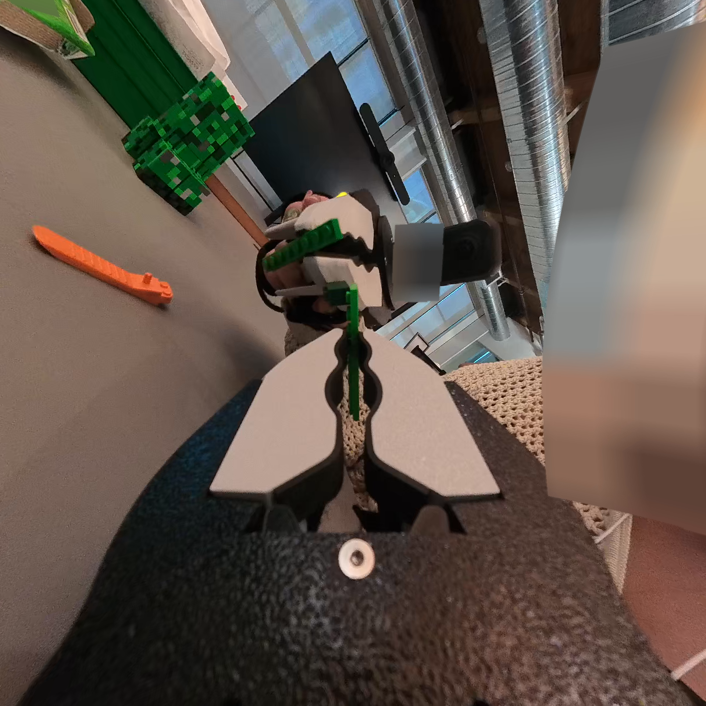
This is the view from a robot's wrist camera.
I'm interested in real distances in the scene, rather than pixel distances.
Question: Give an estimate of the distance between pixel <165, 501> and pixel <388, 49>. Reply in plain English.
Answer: It's about 463.7 cm.

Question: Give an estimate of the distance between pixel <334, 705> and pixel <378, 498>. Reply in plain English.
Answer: It's about 4.0 cm.

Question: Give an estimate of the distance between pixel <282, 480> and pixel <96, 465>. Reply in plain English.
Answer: It's about 8.7 cm.

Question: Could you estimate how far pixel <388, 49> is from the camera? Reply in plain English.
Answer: It's about 323.9 cm away.

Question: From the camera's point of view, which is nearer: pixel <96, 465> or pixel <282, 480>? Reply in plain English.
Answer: Pixel <282, 480> is in front.

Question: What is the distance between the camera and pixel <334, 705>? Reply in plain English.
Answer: Roughly 3.6 cm.

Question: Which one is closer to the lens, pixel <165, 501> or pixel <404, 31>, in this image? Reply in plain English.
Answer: I'd say pixel <165, 501>.

